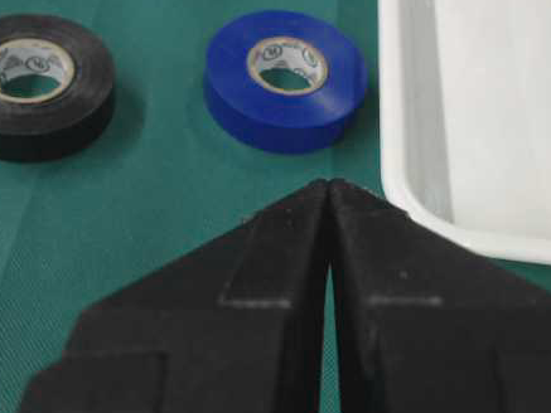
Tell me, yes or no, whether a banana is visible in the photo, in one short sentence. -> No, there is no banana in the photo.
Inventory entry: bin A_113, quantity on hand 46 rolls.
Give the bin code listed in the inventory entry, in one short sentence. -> The bin code is A_113.
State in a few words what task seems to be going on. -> Possibly sorting tape into a tray
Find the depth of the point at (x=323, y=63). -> Around 38.0 centimeters.
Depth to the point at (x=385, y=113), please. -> Around 33.4 centimeters.
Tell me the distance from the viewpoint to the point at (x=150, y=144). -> Around 35.9 centimeters.
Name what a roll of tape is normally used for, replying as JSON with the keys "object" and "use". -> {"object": "roll of tape", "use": "wrapping, sealing or insulating things"}
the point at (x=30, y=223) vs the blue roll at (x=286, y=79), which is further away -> The blue roll at (x=286, y=79).
